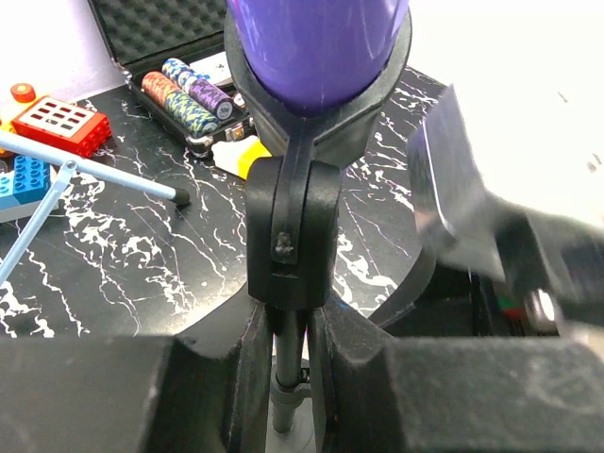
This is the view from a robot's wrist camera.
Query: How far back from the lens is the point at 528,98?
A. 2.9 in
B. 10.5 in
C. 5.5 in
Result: A
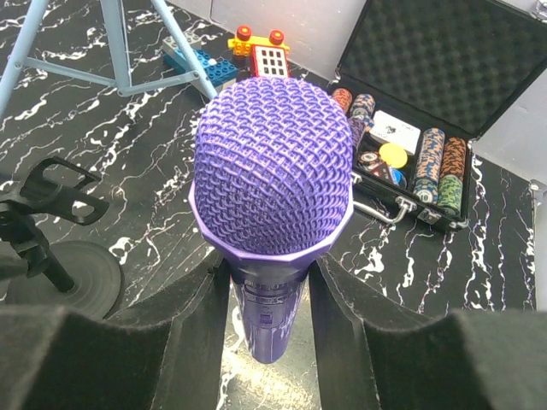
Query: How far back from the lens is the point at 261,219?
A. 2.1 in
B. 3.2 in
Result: B
